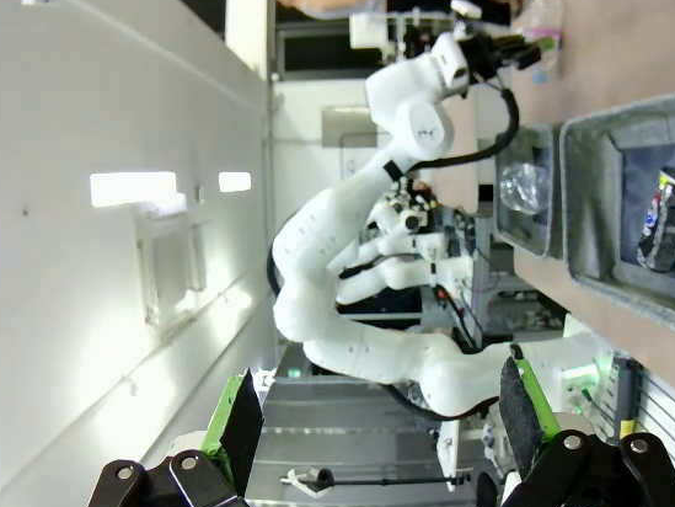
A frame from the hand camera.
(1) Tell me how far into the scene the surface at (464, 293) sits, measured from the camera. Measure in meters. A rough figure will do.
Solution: ~2.0 metres
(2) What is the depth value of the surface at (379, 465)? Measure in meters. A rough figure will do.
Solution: ~3.6 metres
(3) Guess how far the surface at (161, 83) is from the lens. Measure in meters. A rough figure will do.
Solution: ~2.9 metres
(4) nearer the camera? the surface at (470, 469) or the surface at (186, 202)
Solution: The surface at (470, 469)
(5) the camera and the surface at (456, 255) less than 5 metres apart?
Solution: Yes
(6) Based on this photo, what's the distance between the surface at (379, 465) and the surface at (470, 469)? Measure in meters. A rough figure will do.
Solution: ~1.8 metres
